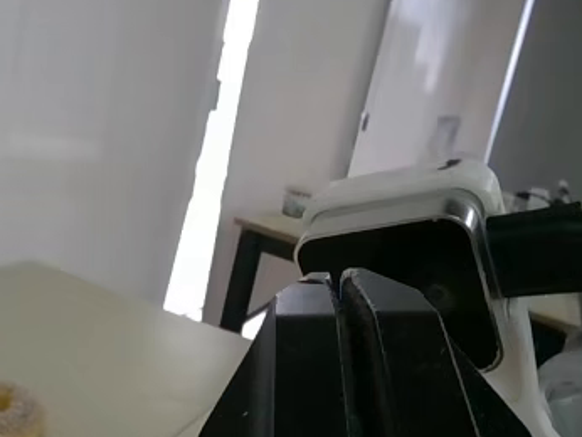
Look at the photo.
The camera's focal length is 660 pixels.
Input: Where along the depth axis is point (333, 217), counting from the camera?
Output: Seen from the camera, point (333, 217) lies at a depth of 161 millimeters.
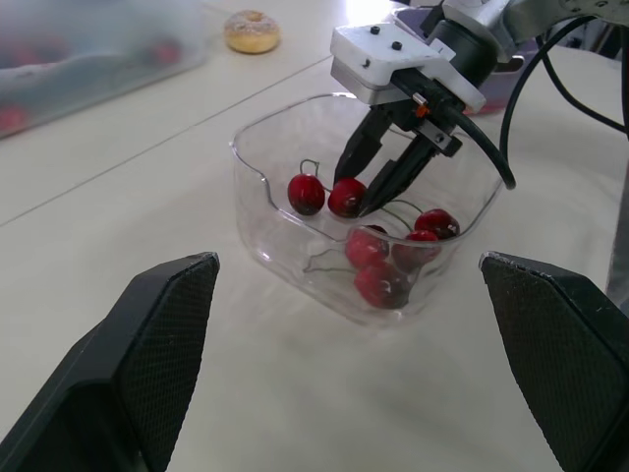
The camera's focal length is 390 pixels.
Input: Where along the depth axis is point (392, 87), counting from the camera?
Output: Seen from the camera, point (392, 87) lies at a depth of 209 millimeters.
